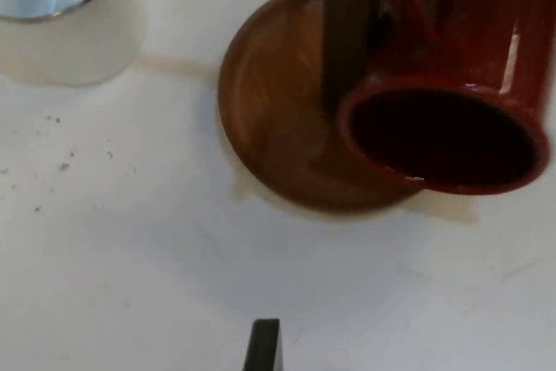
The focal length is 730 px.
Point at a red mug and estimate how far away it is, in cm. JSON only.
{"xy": [446, 109], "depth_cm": 39.1}
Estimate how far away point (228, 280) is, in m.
0.417
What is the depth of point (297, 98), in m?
0.435
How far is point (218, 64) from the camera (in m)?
0.460
